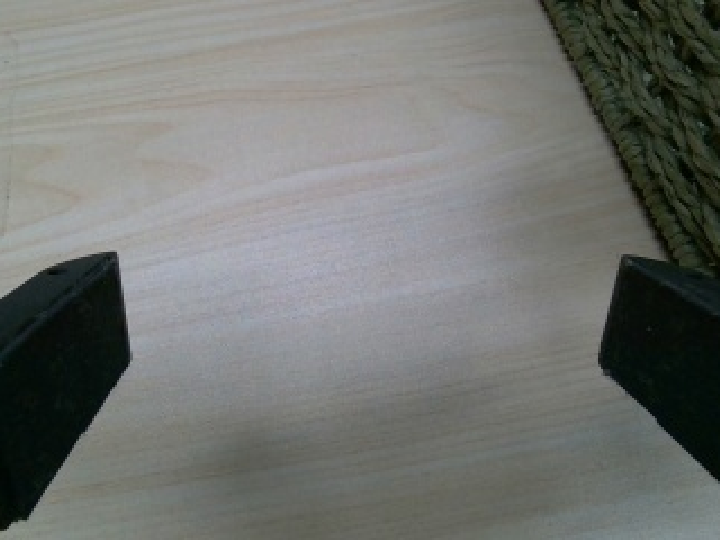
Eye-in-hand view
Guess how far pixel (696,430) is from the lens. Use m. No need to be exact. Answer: 0.08 metres
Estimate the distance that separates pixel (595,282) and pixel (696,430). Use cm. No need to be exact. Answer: 7 centimetres
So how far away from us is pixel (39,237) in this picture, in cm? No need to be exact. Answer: 14 centimetres
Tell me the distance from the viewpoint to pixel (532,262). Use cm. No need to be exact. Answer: 14 centimetres
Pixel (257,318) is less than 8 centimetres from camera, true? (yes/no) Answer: No
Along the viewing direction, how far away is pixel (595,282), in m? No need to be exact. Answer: 0.14 metres
